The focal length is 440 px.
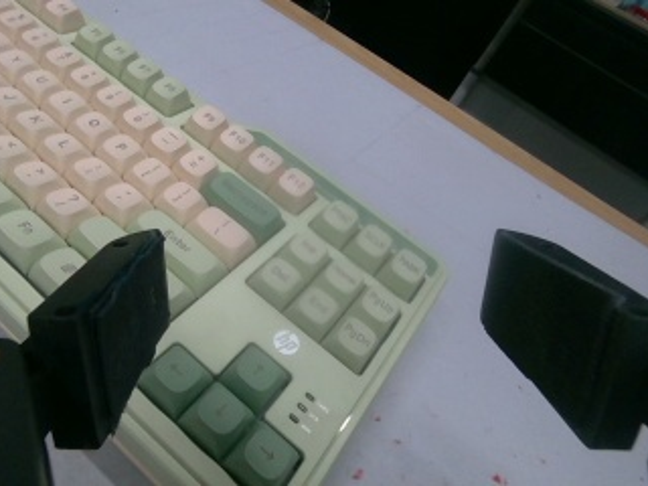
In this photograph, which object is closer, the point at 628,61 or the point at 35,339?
the point at 35,339

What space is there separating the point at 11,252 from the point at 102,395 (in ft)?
0.358

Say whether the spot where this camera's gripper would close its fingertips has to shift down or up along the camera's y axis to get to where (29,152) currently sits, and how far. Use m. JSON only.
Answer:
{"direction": "up", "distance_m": 0.046}

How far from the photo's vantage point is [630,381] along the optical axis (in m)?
0.072

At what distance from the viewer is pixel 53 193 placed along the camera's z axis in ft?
0.527

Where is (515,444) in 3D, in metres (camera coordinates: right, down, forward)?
(0.087, 0.092, 0.207)

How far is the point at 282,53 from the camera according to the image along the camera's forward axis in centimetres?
38.5

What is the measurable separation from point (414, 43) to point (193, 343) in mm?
1749

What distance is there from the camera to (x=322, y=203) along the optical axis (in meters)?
0.219

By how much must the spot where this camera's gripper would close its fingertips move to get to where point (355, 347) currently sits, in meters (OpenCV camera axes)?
(0.012, 0.031, 0.055)

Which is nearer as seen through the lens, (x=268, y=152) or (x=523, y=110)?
(x=268, y=152)

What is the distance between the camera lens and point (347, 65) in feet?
1.365

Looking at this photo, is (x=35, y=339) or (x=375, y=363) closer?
(x=35, y=339)

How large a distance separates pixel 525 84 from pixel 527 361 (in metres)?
1.657

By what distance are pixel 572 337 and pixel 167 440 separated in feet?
0.366

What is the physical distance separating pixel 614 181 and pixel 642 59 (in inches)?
14.83

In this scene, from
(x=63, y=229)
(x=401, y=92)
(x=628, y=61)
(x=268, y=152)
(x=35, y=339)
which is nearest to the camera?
(x=35, y=339)

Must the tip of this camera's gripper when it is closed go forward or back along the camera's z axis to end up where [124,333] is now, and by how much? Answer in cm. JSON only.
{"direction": "back", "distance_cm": 3.8}

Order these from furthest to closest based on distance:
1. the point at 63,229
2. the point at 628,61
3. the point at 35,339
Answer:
the point at 628,61 → the point at 63,229 → the point at 35,339

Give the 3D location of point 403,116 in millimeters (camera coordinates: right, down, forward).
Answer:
(69, -111, 391)

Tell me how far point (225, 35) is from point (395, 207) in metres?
0.215

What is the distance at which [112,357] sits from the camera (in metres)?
0.069

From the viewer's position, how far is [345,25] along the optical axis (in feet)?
5.967

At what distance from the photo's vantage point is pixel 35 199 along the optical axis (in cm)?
16.0

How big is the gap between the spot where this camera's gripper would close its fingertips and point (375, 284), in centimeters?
8.7

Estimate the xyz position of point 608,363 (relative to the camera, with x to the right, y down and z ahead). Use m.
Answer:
(0.045, 0.019, 0.073)

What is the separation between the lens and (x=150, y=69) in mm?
224
